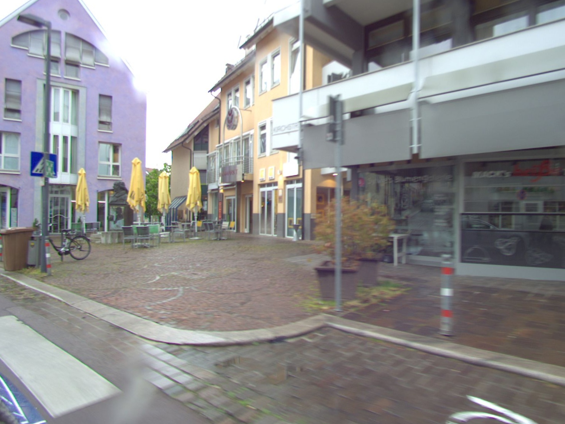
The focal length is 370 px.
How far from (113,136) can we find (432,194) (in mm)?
20808

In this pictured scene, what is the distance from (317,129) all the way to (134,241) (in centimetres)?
957

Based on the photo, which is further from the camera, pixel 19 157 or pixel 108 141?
pixel 108 141

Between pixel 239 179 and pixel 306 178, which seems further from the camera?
pixel 239 179

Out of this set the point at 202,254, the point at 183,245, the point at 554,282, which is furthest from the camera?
the point at 183,245

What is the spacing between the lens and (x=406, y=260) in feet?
31.1

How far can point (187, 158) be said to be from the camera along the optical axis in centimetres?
3304

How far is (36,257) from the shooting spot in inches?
373

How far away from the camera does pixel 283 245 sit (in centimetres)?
1507

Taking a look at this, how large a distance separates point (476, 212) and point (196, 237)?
1395 cm

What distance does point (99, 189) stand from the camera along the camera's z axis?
23.3 meters

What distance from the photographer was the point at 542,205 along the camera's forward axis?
877cm

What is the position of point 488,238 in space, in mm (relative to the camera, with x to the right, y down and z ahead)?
(4399, 550, 7674)

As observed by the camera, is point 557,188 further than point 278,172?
No

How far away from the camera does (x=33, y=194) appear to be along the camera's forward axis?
21.6 m

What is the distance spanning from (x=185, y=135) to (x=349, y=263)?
26184 millimetres

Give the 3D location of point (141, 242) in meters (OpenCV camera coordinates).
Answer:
(-5.47, 1.14, 14.74)

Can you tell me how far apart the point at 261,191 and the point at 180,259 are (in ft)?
34.9

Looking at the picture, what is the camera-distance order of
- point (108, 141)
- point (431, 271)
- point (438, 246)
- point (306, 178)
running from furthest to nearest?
point (108, 141) > point (306, 178) > point (438, 246) > point (431, 271)

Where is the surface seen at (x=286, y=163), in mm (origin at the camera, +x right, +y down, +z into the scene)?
(235, -2399, 18632)

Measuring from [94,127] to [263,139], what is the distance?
1057 cm

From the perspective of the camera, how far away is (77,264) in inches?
411

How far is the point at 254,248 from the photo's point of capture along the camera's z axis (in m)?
13.7
